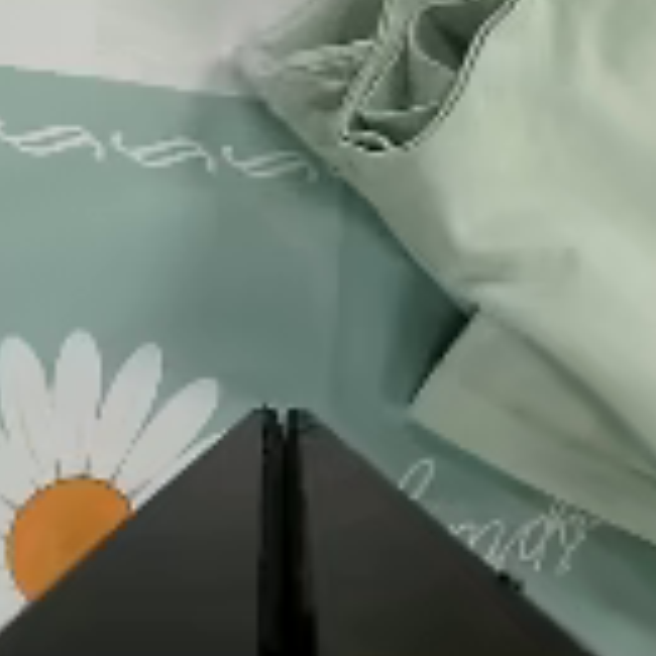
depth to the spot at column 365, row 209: 38.1 cm
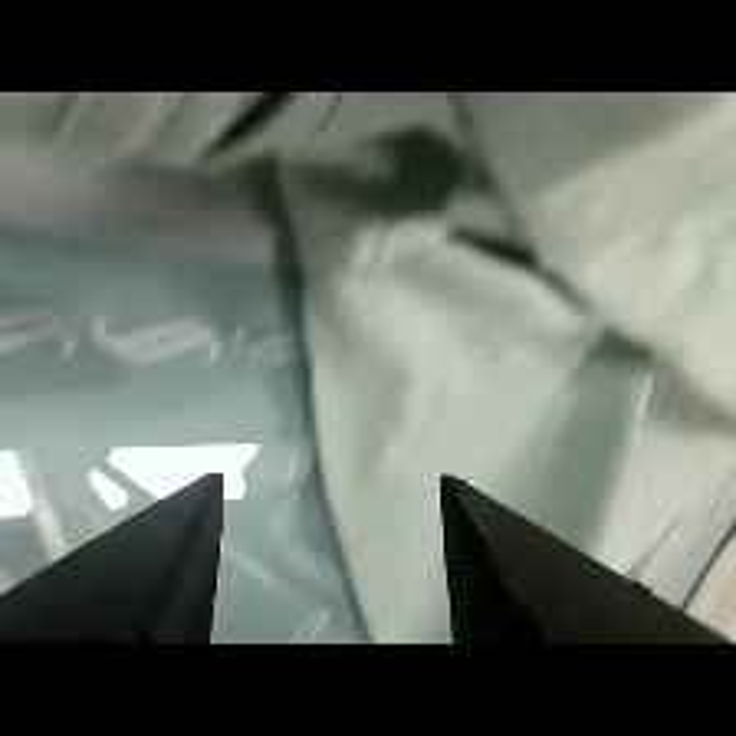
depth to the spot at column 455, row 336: 24.7 cm
